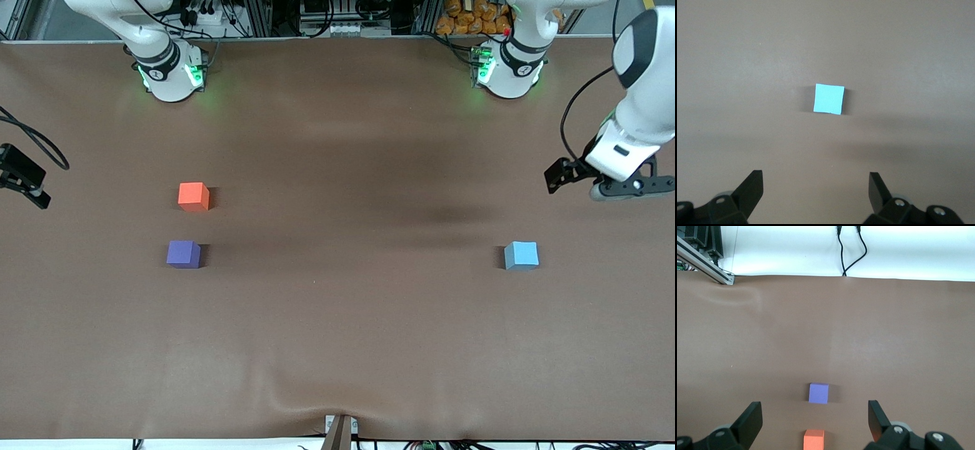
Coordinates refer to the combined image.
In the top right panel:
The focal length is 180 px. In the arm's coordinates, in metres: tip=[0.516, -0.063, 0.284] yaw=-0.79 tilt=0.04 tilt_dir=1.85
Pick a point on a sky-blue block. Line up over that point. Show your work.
Sky-blue block: at (829, 99)
Spot straight below the gripper: (827, 131)
Gap right in the image ≈ 0.008 m
Gap up in the image ≈ 0.076 m
Image right, in the arm's axes = (cos(yaw), sin(yaw)) = (cos(-0.79), sin(-0.79)) = (0.704, -0.710)
Image up, in the arm's axes = (-sin(yaw), cos(yaw)) = (0.710, 0.704)
Move = gap right · image right + gap up · image up = 0.008 · (0.704, -0.710) + 0.076 · (0.710, 0.704) = (0.060, 0.048) m
New position = tip + move = (0.516, -0.063) + (0.060, 0.048) = (0.576, -0.015) m
Length of the move = √(0.060² + 0.048²) = 0.077 m
Lined up before the move (within 0.02 m)? 0.077 ≥ 0.02, so no
